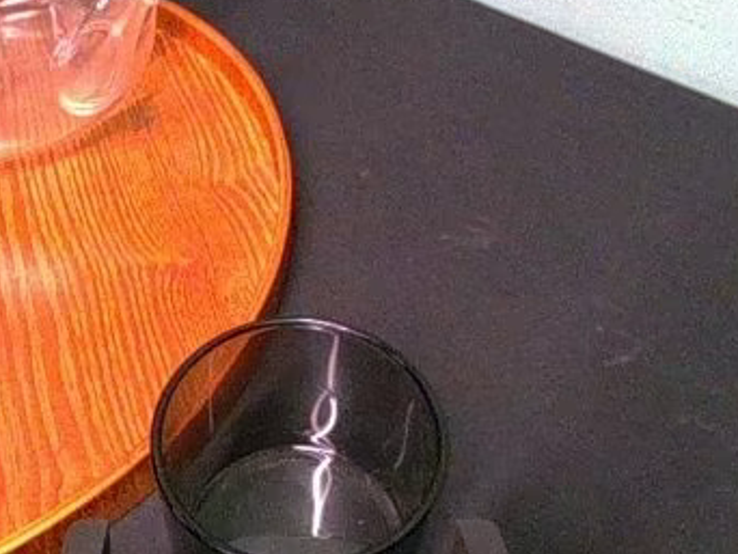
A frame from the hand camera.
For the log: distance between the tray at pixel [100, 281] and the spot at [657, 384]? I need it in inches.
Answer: 7.2 in
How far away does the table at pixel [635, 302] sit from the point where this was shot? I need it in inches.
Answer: 11.8 in
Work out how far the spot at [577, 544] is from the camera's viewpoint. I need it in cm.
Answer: 23.7 cm
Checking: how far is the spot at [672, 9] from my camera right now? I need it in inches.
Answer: 15.0 in
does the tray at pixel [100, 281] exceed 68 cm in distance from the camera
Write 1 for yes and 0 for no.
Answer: 0
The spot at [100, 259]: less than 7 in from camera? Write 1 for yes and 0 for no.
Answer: 0
